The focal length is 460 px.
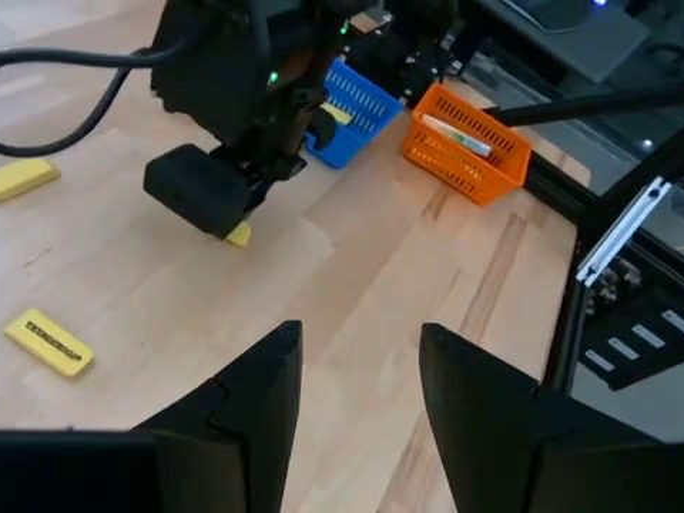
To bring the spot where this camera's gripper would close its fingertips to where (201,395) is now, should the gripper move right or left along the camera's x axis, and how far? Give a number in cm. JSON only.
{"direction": "left", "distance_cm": 2.5}

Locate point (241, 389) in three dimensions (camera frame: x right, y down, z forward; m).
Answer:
(-0.015, 0.020, 0.070)

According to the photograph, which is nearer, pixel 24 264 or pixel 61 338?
pixel 61 338

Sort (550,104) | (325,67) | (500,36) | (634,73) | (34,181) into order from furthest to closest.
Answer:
(634,73) → (500,36) → (550,104) → (34,181) → (325,67)

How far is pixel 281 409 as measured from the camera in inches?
3.08

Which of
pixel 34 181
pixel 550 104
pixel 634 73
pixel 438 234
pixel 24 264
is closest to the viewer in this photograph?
pixel 24 264

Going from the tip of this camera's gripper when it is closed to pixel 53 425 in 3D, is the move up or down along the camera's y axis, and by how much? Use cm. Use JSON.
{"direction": "down", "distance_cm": 8.3}

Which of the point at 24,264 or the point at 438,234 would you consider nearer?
the point at 24,264

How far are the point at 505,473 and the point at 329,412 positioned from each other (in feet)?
0.975

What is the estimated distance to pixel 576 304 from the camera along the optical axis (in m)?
0.551

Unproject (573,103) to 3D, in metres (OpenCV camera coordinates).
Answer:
(0.284, -0.189, 0.582)

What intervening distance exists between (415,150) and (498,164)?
0.142 metres

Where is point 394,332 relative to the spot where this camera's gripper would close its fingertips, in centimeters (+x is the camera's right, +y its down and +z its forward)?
(4.2, 4.9, 31.0)

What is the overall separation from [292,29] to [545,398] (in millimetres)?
202

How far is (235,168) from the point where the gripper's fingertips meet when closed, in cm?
23.5

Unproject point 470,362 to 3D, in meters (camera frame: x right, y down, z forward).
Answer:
(0.023, 0.019, 0.083)

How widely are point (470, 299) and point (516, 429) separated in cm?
43.9

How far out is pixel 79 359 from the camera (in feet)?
0.949

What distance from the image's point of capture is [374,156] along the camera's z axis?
0.571 m

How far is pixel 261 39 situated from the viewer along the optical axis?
203 mm

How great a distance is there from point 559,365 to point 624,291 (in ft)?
0.947

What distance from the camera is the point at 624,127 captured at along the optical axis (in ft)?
10.641

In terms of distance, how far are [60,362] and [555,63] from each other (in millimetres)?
972

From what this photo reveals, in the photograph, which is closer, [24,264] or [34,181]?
[24,264]

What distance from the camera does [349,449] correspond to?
33.9 cm

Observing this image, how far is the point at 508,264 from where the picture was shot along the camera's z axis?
551mm

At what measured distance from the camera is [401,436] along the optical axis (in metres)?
0.362
